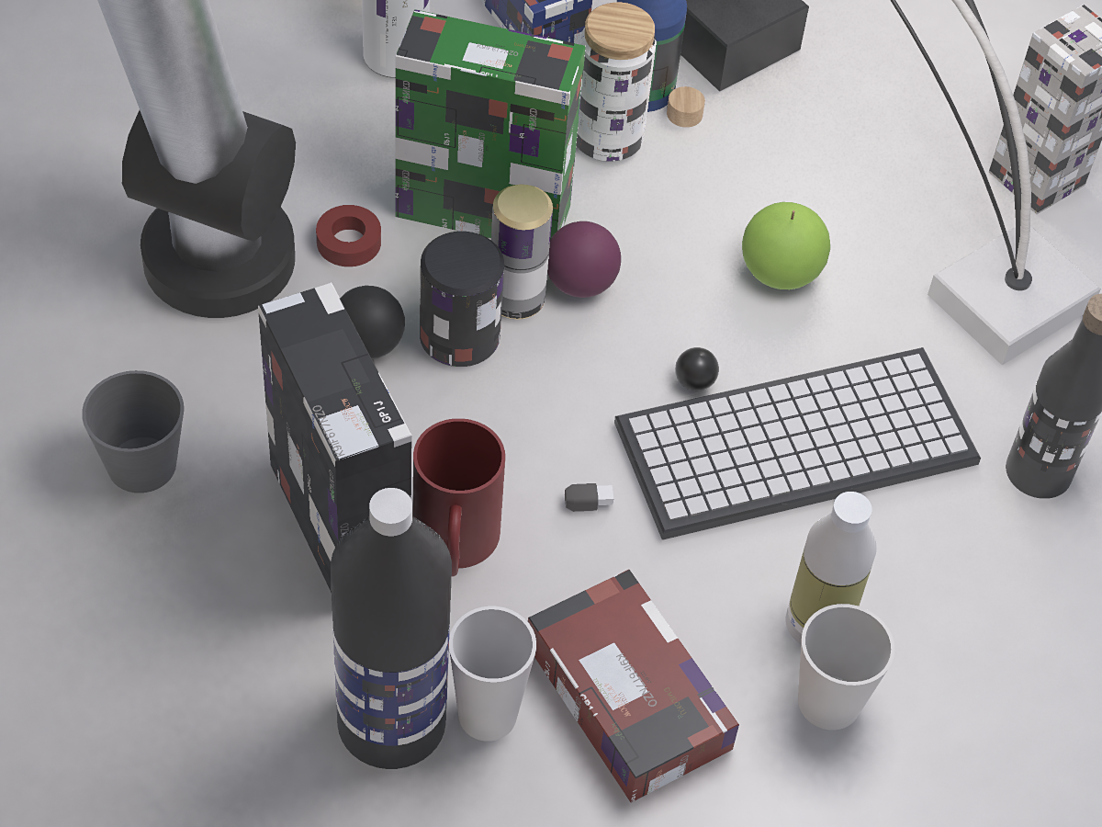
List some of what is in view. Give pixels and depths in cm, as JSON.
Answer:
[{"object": "cup", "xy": [491, 656], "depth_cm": 175.6}]

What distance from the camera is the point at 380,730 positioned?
169.9 centimetres

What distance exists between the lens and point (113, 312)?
2.007m

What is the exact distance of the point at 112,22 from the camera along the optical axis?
1.687m

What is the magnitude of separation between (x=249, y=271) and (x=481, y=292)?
0.769 feet

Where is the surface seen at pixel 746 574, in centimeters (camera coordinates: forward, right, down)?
(187.7, 16.7, 13.8)

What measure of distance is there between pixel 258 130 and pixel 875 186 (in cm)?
62.9

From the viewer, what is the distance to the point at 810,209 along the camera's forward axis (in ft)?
6.713

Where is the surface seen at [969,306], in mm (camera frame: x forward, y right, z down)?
(2028, 387, -99)

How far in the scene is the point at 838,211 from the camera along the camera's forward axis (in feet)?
6.995

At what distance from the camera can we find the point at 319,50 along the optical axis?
222.2cm

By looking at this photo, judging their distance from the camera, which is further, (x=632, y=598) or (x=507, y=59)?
(x=507, y=59)

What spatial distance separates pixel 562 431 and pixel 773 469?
191 mm

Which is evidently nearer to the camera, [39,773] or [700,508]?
[39,773]

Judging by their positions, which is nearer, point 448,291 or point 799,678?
point 799,678

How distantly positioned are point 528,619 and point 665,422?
25.5 cm

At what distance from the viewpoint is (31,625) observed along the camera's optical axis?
1.808m

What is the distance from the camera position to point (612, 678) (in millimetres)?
1759
